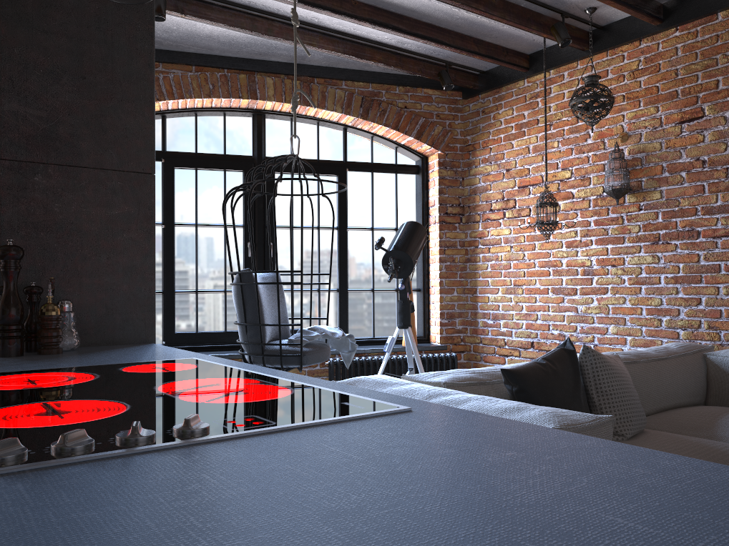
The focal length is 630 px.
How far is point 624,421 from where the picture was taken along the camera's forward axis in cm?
247

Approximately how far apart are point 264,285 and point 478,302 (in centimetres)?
228

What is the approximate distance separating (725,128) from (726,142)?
0.26 ft

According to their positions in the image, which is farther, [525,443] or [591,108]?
[591,108]

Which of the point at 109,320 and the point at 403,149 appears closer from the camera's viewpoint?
the point at 109,320

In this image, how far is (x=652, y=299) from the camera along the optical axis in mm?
3985

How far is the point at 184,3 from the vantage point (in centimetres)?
373

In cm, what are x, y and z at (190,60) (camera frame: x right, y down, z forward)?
(-127, -155, 464)

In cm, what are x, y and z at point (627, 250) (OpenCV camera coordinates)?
(171, -15, 412)

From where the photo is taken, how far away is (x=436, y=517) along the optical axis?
435 mm

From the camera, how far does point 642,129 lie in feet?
13.3

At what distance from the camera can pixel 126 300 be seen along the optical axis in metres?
1.83

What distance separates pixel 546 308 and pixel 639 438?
2227mm

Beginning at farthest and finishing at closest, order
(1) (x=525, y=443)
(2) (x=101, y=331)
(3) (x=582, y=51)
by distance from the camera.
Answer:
(3) (x=582, y=51) → (2) (x=101, y=331) → (1) (x=525, y=443)

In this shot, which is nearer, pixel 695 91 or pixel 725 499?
pixel 725 499

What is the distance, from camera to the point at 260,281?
344 centimetres

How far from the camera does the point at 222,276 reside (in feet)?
137

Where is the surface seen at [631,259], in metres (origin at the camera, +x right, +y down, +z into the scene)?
(1.72, -0.09, 4.10)

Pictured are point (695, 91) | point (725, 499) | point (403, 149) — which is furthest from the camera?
point (403, 149)

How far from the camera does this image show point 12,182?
1.67m

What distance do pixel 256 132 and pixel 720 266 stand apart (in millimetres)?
3409

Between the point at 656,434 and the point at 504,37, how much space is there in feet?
9.70

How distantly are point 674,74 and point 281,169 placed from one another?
8.19ft
